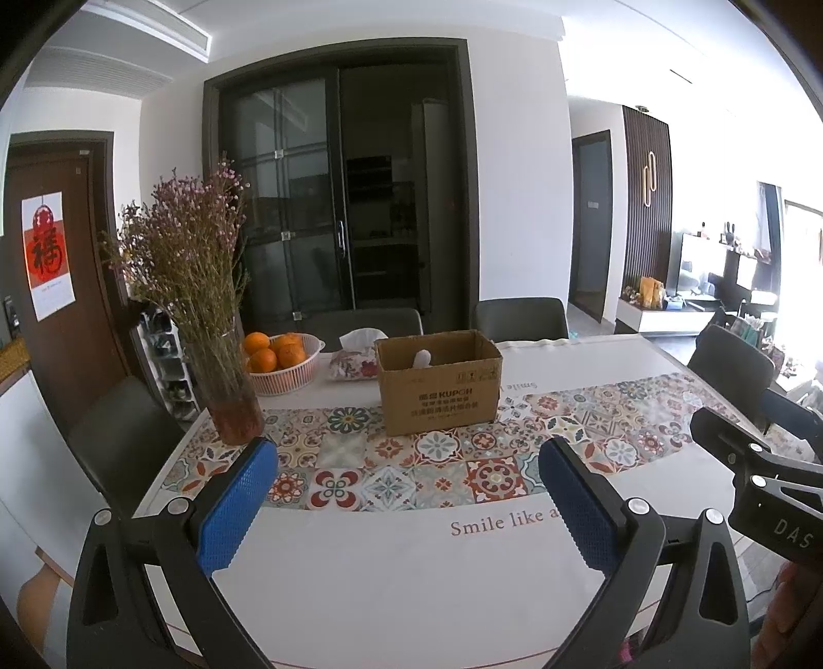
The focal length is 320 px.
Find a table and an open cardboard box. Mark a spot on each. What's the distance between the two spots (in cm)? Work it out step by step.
Table: pixel (412, 582), depth ≈ 34.2 cm
Open cardboard box: pixel (440, 384), depth ≈ 58.4 cm
Difference in the image plane ≈ 25.4 cm
Depth difference = 58.4 − 34.2 = 24.2 cm
Total distance = √(difference in the image plane² + depth difference²) = √(25.4² + 24.2²) = 35.1 cm
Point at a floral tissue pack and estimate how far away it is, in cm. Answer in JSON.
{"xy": [355, 361], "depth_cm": 81.9}
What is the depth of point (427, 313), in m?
2.08
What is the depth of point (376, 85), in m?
1.45
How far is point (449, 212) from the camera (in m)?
1.78
